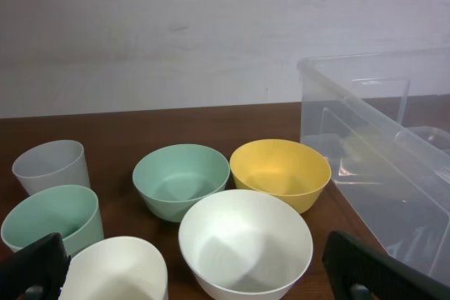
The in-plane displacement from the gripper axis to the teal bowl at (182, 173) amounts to 2.4cm to the left and 13.1cm down.
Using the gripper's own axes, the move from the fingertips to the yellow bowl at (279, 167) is 11.6cm to the right, 12.1cm down and 26.8cm forward.
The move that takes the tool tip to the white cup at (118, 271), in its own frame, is 7.1cm to the left, 13.0cm down and 9.7cm forward.
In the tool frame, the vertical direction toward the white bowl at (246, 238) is down.
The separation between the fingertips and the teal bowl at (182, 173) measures 29.9cm.
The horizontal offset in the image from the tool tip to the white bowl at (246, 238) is 5.0cm to the right.
